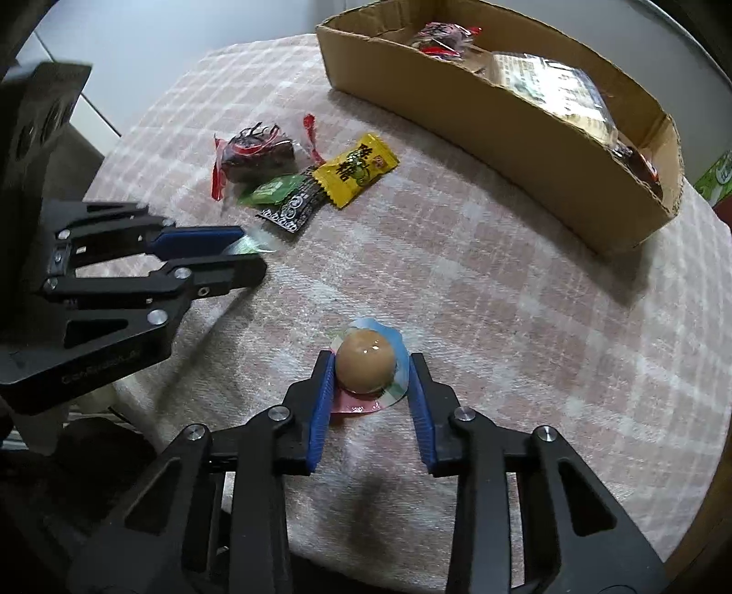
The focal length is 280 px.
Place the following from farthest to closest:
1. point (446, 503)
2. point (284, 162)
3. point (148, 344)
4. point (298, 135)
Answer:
point (298, 135) → point (284, 162) → point (446, 503) → point (148, 344)

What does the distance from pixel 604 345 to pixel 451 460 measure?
11.9 cm

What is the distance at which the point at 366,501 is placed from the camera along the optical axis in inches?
4.09

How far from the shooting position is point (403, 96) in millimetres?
147

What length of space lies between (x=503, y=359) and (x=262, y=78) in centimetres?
31.6

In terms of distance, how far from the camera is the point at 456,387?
0.12m

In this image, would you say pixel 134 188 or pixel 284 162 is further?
pixel 134 188

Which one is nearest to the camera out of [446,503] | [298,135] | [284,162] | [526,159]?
[446,503]

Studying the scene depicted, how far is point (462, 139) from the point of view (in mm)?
147

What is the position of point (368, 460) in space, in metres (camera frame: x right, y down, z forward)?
(0.000, 0.077, 0.110)

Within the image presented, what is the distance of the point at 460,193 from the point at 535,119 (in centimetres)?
6.3

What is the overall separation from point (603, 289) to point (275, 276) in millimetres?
186

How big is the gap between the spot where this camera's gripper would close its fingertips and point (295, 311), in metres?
0.04

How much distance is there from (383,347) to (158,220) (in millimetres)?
132

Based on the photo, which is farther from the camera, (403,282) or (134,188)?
(134,188)

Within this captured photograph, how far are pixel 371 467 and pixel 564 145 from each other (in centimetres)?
17.1

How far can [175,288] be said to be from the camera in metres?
0.09

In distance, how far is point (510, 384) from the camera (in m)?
0.11

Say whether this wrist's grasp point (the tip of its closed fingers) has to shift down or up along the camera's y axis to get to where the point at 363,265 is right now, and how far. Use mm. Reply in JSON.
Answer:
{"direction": "up", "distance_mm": 48}

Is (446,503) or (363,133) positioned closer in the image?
(446,503)

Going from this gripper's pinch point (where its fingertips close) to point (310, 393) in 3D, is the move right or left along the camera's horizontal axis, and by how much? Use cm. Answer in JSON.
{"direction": "left", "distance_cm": 2.0}

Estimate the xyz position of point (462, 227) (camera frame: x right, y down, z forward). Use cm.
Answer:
(5.0, -3.2, 14.0)

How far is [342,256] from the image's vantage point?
14.2 centimetres

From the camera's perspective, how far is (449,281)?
13.2 cm

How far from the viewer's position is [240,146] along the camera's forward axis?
0.14 m

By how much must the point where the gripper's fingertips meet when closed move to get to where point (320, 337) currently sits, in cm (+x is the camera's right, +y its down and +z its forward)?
(-2.3, -1.4, 0.1)

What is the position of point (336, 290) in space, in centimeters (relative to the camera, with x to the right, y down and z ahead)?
(-1.5, 0.1, 13.6)
